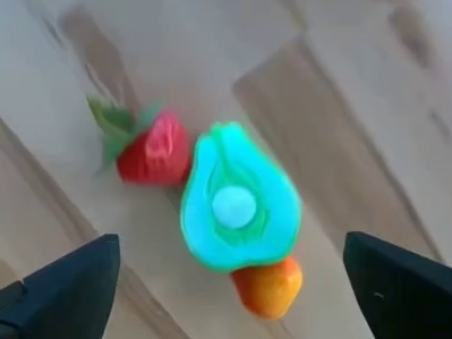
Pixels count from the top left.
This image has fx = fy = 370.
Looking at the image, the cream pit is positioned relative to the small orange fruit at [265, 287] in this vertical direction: up.
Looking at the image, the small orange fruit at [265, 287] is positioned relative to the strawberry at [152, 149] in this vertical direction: down.
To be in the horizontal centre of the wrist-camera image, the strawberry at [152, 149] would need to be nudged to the right.
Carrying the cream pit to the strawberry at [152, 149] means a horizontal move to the left in the frame.
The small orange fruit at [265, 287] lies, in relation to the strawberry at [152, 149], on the right side of it in the image.
